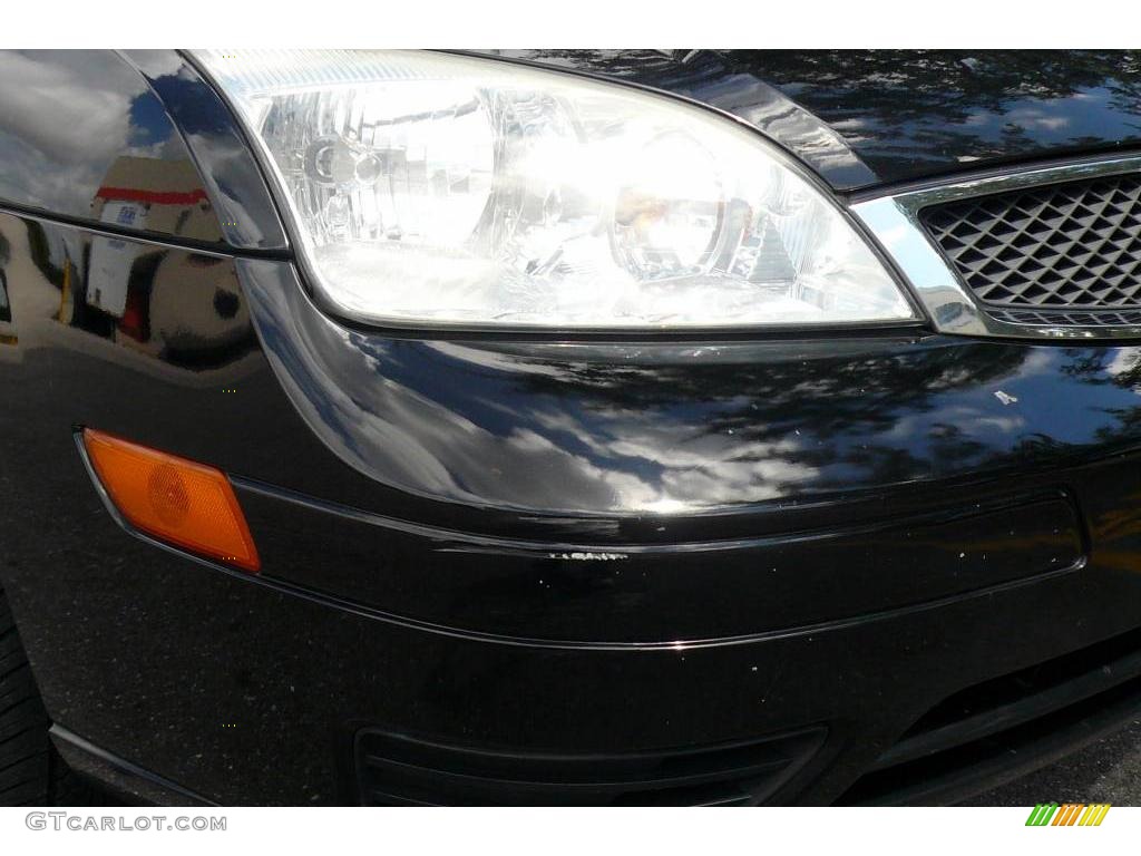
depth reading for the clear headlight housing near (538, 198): 118.3cm
